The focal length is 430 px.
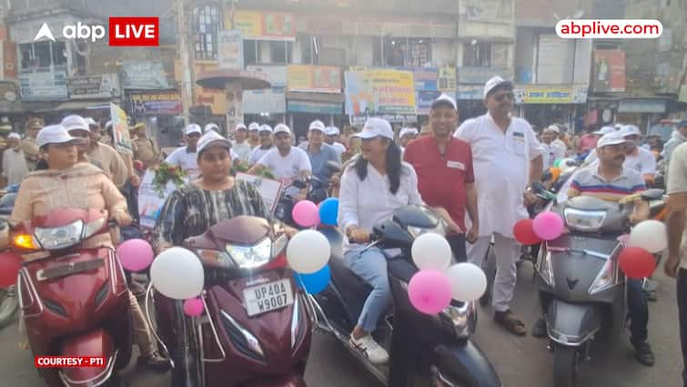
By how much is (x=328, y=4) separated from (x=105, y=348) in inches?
850

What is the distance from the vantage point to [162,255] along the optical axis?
75.1 inches

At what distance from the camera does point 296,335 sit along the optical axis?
1966 millimetres

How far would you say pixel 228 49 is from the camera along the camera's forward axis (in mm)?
11031

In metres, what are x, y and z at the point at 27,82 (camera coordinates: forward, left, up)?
(20.05, 14.58, 5.13)

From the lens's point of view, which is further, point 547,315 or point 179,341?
point 547,315

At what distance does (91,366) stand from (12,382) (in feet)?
4.60

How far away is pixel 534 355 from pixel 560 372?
668 millimetres

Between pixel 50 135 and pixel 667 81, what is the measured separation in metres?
30.3

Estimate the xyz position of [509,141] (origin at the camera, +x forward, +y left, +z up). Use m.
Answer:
(3.61, -1.38, 0.43)

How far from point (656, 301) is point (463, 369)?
3.53m

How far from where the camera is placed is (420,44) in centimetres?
2241

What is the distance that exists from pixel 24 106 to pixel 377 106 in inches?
677

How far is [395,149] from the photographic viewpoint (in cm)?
299

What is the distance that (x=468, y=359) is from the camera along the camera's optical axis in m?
2.03

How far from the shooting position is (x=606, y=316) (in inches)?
112

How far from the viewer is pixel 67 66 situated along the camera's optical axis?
19.7 metres

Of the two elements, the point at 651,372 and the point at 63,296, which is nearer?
the point at 63,296

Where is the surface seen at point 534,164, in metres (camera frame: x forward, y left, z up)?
(4.01, -1.76, 0.27)

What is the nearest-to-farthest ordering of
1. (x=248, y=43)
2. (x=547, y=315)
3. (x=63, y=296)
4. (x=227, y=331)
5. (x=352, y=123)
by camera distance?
(x=227, y=331) < (x=63, y=296) < (x=547, y=315) < (x=352, y=123) < (x=248, y=43)

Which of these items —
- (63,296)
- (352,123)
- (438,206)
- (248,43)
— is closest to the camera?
(63,296)

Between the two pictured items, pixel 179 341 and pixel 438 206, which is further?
pixel 438 206

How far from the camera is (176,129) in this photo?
19.8 m
